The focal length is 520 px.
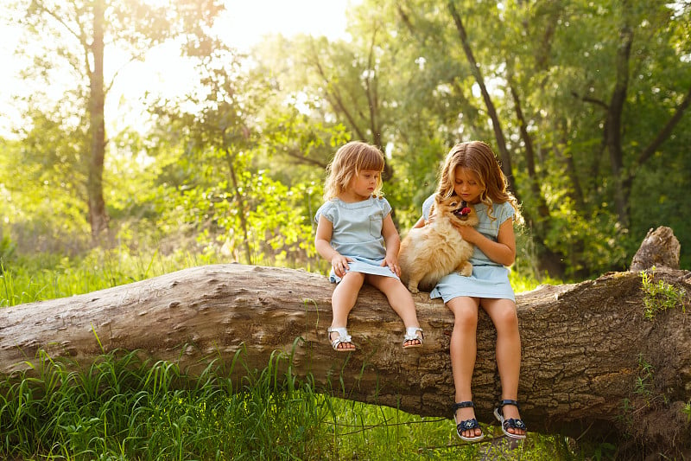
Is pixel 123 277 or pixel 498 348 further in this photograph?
pixel 123 277

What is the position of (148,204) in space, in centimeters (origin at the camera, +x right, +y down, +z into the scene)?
(-868, -114, 2289)

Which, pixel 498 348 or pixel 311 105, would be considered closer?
pixel 498 348

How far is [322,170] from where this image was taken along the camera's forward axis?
18.8 metres

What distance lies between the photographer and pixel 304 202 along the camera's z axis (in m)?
11.0

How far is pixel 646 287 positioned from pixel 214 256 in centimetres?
564

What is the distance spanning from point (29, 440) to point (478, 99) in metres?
14.8

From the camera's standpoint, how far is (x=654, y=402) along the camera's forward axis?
320 cm

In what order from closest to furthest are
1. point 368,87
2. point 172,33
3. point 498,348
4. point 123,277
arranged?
point 498,348, point 123,277, point 172,33, point 368,87

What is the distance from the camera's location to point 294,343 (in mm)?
3098

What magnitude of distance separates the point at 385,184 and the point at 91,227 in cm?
931

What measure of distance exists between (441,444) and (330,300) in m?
1.39

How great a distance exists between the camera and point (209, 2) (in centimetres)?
745

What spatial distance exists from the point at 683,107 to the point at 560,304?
13.6 meters

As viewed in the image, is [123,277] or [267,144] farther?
[267,144]

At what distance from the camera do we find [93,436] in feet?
9.86

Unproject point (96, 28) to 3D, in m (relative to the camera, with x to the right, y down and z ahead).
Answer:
(-6.42, -5.20, 13.41)

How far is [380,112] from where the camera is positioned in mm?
18594

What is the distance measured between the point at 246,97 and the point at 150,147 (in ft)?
6.34

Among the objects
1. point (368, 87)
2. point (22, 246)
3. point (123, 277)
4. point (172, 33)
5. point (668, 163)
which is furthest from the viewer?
point (368, 87)

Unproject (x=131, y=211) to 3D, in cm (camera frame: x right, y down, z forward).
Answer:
(-1382, -123, 3366)

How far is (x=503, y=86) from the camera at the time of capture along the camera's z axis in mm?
13961

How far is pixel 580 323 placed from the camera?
3.40 m
